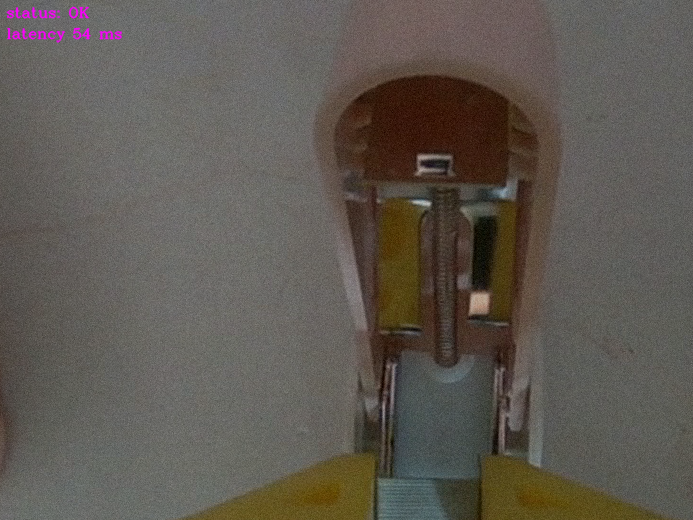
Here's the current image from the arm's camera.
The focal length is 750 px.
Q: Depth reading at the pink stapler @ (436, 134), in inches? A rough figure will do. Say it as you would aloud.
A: Three inches
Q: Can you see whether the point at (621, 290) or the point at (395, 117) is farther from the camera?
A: The point at (621, 290)
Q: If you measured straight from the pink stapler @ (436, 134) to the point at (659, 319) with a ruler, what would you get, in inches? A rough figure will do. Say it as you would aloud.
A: Three inches
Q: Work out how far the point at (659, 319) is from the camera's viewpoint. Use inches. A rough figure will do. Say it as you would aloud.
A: Five inches
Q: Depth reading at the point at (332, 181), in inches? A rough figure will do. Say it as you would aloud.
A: Three inches
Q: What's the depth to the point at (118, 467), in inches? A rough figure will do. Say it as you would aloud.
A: Five inches
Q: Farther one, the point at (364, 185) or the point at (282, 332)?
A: The point at (282, 332)
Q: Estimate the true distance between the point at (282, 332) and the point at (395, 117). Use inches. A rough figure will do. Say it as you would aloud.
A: Three inches
